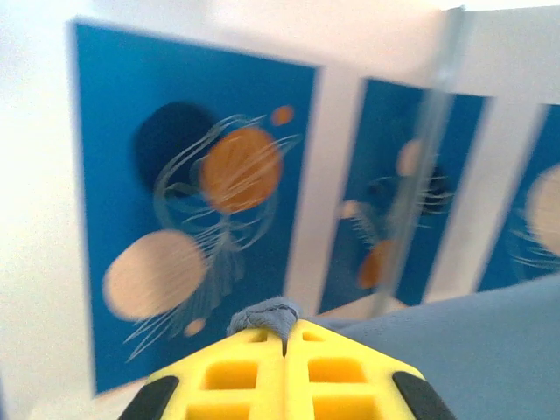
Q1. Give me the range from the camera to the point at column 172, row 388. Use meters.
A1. approximately 0.060 meters

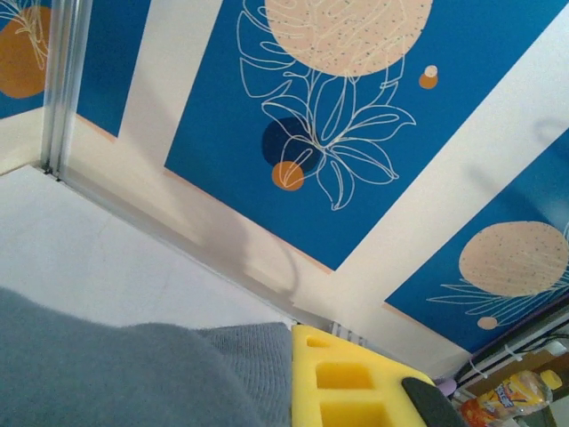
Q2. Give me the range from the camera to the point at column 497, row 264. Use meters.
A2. approximately 0.632 meters

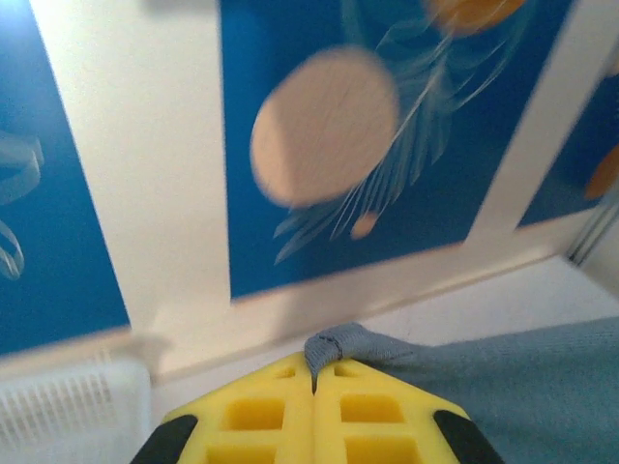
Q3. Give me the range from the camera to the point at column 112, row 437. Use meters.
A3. approximately 0.472 meters

